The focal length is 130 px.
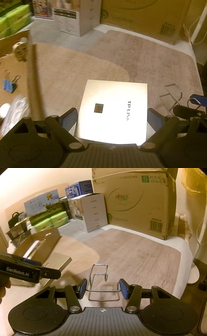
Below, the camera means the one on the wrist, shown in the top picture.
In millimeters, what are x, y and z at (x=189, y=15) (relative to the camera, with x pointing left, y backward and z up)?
(-628, -666, 509)

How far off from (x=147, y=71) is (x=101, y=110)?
0.22 metres

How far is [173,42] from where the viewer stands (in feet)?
1.38

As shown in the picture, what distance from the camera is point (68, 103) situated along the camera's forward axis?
25.0 centimetres

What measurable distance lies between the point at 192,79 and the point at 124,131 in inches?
12.44

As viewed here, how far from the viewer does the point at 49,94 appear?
0.844 ft

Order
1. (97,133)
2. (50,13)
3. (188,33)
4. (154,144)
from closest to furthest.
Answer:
(154,144)
(97,133)
(50,13)
(188,33)

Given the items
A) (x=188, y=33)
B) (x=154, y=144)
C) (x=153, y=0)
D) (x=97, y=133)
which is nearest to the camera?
(x=154, y=144)

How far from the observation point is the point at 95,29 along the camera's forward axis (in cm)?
44.5

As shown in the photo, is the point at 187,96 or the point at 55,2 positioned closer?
the point at 187,96

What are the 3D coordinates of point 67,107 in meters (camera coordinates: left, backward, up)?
(0.073, -0.244, -0.047)

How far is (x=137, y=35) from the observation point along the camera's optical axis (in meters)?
0.44

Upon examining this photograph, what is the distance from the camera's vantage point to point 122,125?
0.447 feet

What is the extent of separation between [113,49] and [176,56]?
0.23 meters

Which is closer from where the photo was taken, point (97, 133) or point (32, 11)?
point (97, 133)

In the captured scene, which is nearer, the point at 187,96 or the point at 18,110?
the point at 18,110

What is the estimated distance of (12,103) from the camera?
0.17 metres

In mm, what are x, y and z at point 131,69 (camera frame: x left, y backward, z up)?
(-74, -324, 38)

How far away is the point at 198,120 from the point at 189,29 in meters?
0.99

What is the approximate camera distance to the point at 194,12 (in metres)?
0.62

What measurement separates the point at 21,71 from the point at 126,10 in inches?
15.94

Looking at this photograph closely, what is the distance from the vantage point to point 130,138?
0.13m

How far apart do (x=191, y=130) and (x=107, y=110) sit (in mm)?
101
